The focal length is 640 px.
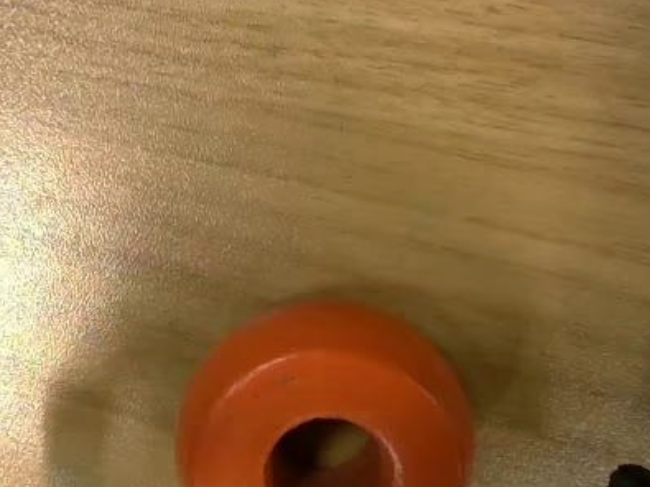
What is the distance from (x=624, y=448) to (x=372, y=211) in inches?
2.30

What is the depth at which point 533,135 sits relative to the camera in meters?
0.099

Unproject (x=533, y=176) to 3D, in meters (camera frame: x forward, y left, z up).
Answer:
(0.100, -0.032, 0.010)

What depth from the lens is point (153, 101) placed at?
0.096 m

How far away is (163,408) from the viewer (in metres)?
0.104

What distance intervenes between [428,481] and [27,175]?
2.95 inches

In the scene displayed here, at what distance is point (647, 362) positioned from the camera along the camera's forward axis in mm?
105

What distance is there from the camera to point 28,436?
4.12 inches

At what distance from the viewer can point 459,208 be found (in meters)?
0.100

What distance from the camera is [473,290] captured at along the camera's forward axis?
102 millimetres

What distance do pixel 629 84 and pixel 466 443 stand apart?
5.8cm

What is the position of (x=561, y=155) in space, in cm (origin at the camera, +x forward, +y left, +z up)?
(9.9, -3.6, 1.3)

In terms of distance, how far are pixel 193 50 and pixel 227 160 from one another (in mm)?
17

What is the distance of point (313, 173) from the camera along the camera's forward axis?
99 millimetres

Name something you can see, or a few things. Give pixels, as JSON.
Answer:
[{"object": "orange ring", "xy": [325, 451]}]
